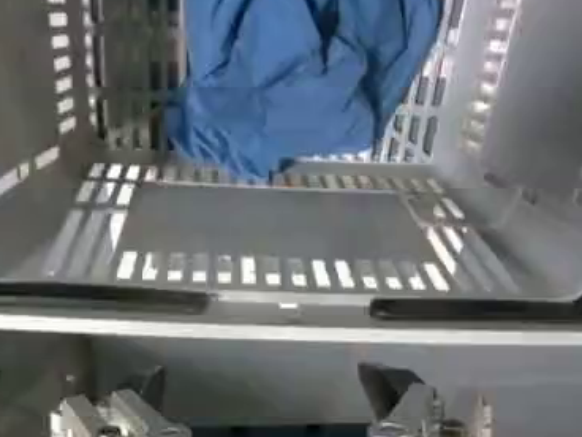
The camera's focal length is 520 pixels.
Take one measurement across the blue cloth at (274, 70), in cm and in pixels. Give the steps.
Actual size ~ 19.7 cm
Edge pixels: (190, 70), (418, 70)
Size in the image = 418 - 190 = 228 px
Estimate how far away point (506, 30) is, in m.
0.43
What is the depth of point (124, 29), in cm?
45.5
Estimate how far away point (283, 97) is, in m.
0.42
